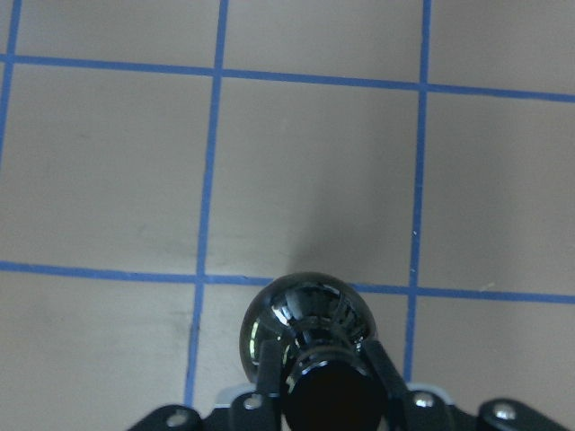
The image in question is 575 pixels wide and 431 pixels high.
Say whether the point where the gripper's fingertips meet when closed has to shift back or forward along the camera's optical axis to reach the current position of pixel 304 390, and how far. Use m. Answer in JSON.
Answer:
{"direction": "back", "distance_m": 0.032}

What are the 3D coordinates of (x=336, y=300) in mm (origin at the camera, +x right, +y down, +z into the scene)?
(25, 44, 221)

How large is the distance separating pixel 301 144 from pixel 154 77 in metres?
0.185

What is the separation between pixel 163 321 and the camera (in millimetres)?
456

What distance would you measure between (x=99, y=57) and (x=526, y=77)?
1.639ft

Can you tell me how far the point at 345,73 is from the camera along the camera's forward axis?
48.5 cm

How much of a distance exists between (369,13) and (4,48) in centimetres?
42.3

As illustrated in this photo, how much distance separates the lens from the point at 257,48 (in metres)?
0.484

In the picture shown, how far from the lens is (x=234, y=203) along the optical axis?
469mm

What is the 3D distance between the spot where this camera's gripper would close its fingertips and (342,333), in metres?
0.031

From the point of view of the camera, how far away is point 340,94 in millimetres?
483

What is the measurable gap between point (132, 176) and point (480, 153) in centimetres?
40.0

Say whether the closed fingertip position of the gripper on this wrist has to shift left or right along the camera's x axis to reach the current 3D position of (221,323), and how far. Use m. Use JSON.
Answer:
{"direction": "left", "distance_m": 0.087}

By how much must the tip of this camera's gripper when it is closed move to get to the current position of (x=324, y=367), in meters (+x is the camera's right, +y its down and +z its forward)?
(-0.001, -0.009, -0.027)

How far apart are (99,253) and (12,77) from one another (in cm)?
22.6

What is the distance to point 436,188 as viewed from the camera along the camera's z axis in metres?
0.479

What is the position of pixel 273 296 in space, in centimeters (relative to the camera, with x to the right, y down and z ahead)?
(-0.9, 4.3, 22.7)

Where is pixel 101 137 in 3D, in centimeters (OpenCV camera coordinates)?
(-21.4, -9.0, 47.2)

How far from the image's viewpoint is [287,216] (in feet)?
1.540

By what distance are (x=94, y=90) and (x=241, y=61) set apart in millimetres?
170

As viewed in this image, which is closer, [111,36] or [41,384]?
[41,384]

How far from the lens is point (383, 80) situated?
1.594 feet

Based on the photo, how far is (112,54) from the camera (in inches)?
18.82
